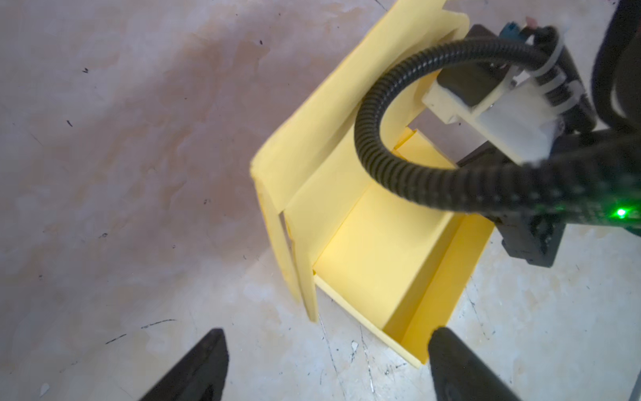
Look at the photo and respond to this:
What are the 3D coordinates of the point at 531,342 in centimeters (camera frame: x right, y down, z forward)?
(21.0, 13.1, 26.4)

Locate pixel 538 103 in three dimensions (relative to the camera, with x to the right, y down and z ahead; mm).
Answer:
(132, -55, 156)

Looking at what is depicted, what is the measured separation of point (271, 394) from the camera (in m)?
0.218

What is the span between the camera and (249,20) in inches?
11.01

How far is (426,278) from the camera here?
257 mm

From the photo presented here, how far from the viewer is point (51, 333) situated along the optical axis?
20.2 centimetres

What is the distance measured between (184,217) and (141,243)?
35 millimetres

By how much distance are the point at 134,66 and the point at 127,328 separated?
21.0 centimetres

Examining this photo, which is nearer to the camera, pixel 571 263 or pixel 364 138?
pixel 364 138

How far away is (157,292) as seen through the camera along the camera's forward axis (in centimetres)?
21.8

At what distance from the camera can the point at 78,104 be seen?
23.5 centimetres

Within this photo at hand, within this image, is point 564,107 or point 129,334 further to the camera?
point 129,334

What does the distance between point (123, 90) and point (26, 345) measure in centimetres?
19.3

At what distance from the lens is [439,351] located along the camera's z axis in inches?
3.50

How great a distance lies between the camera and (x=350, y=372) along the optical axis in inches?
9.08

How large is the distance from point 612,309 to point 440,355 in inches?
13.89

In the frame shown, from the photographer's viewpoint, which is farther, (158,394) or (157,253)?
(157,253)
